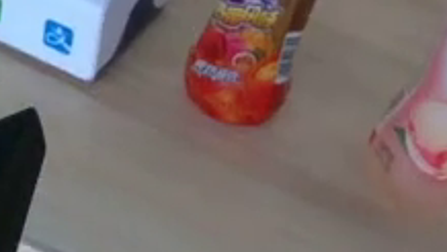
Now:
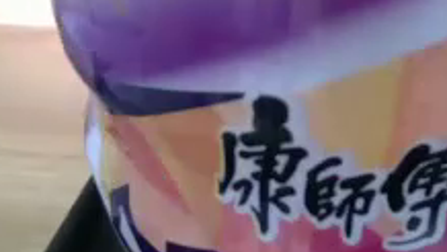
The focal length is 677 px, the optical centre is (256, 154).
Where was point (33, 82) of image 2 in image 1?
out of view
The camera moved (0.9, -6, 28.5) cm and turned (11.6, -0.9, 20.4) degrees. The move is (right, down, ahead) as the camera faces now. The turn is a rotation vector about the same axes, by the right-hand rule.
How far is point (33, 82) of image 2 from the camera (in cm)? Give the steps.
Match in image 1: out of view, so can't triangulate
Depth: about 38.7 cm
